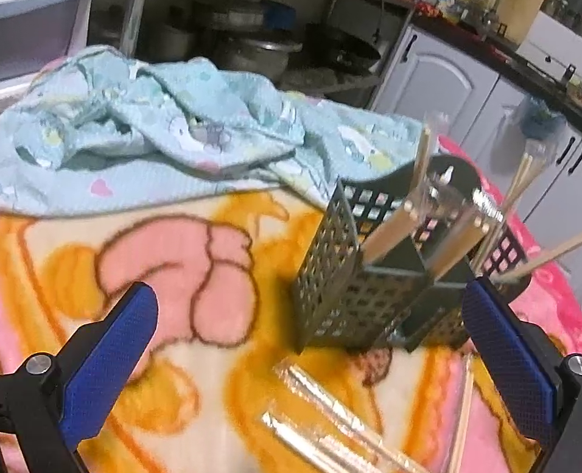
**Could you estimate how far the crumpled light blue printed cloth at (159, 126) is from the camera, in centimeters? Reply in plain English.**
Looking through the camera, the crumpled light blue printed cloth at (159, 126) is about 38.2 centimeters away.

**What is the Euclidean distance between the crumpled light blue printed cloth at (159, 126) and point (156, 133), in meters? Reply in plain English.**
Measured in 3D, the distance from the crumpled light blue printed cloth at (159, 126) to point (156, 133) is 0.015 meters.

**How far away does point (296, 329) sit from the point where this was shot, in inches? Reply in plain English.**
Looking through the camera, point (296, 329) is about 12.1 inches away.

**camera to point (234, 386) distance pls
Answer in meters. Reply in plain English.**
The range from the camera to point (234, 386) is 0.256 meters.

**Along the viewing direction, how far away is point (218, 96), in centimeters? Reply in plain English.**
In this image, the depth of point (218, 96) is roughly 45.2 centimeters.

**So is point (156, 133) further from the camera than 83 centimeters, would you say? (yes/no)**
No.

